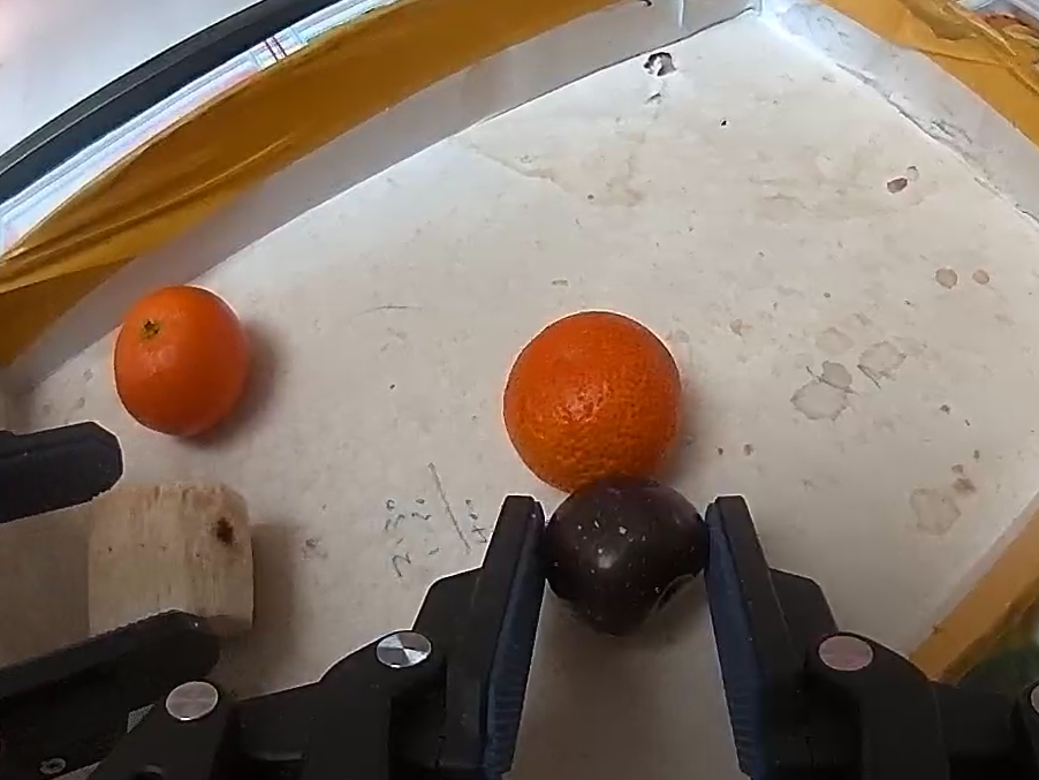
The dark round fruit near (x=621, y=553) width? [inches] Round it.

1

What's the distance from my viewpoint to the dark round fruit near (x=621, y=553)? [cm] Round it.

11

